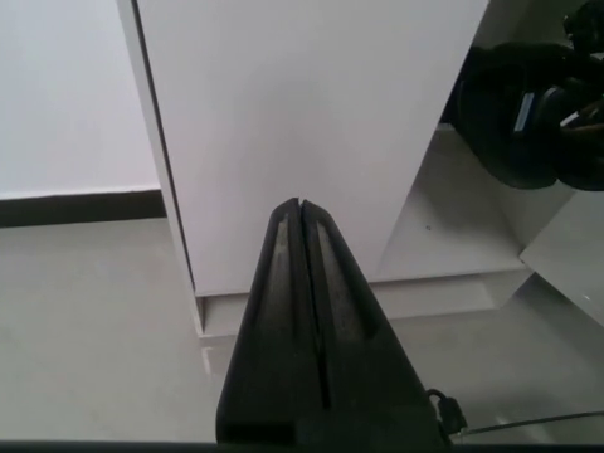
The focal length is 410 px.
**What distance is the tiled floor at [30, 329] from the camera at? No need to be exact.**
roughly 52 cm

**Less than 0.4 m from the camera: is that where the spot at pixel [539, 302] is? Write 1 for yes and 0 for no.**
0

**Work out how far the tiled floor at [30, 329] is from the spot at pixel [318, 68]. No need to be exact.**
roughly 51 cm

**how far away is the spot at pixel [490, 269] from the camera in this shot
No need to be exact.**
roughly 53 cm

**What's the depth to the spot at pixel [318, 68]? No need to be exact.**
roughly 27 cm

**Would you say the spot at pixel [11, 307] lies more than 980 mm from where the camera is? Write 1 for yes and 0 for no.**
0

